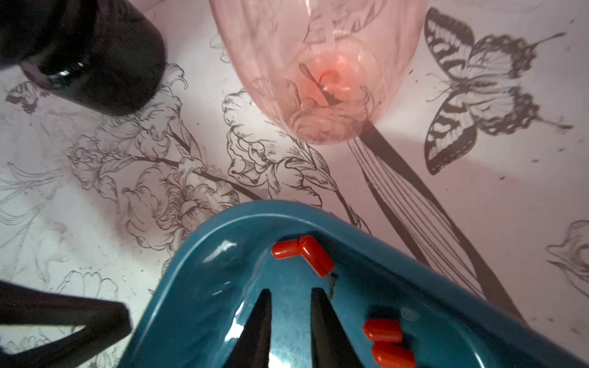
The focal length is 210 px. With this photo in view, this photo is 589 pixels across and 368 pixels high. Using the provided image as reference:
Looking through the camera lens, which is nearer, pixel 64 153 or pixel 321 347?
pixel 321 347

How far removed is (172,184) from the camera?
0.555 ft

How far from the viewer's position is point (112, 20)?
144 millimetres

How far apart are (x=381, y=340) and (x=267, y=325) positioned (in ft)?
0.230

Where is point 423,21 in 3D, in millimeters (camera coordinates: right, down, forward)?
(82, -97, 135)

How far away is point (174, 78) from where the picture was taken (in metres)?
0.181

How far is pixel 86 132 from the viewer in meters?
0.201

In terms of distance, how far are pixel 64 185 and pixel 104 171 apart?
5.1cm

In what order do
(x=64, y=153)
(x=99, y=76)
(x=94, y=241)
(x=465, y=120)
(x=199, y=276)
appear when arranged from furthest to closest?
(x=64, y=153) > (x=94, y=241) > (x=99, y=76) > (x=465, y=120) > (x=199, y=276)

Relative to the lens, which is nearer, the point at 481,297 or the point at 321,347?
the point at 321,347

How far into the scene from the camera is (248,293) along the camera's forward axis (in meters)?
0.138

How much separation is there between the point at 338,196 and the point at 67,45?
0.648 feet

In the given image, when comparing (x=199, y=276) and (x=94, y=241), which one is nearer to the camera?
(x=199, y=276)

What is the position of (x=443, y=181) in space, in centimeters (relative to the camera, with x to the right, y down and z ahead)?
(8.5, -0.1, 12.3)

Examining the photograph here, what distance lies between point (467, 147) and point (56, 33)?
9.92 inches

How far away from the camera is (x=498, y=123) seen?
0.391ft

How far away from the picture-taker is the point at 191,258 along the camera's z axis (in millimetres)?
84

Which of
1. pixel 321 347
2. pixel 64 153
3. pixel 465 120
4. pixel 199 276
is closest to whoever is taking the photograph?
pixel 321 347

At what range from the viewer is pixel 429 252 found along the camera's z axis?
0.395 feet

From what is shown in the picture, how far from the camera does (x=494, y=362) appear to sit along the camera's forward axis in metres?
0.104

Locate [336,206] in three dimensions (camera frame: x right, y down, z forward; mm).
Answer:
(27, 13, 136)

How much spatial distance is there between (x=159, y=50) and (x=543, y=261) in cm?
28.9

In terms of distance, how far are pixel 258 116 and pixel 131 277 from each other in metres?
0.156
